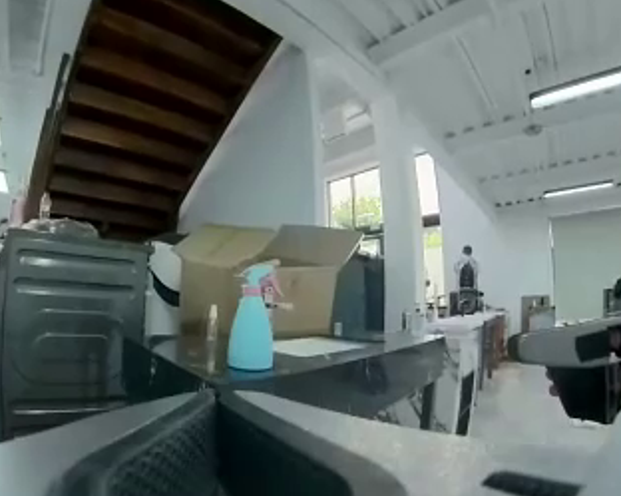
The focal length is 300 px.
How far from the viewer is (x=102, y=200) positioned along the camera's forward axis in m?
2.096

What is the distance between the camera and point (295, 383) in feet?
1.627

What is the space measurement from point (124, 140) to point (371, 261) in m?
2.090

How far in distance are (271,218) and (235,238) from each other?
72.9 cm

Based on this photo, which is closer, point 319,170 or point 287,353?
point 287,353

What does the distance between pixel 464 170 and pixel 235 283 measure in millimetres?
4292

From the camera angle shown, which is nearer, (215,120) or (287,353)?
(287,353)

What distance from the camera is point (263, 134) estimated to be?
208.0 centimetres

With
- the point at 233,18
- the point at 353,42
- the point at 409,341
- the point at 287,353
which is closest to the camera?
the point at 287,353

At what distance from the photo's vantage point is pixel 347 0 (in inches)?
69.36

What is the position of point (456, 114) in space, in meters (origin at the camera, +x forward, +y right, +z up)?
(3.209, 1.655, 1.414)

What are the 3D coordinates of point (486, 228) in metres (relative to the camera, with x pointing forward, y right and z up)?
(5.694, 3.335, 0.364)

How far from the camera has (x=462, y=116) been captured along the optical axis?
3.248 metres

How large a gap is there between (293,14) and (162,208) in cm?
190.2

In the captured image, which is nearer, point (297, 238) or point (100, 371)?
point (100, 371)

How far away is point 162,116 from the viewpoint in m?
1.907

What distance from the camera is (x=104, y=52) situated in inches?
54.73

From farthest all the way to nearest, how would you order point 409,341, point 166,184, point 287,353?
point 166,184 > point 409,341 > point 287,353

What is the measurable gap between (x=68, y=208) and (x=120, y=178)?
54.4 centimetres

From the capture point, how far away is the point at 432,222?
6193mm

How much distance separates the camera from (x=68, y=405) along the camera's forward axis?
680mm

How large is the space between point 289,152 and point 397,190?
2.987ft

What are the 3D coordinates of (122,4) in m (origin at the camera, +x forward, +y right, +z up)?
(1.249, -0.991, 1.486)
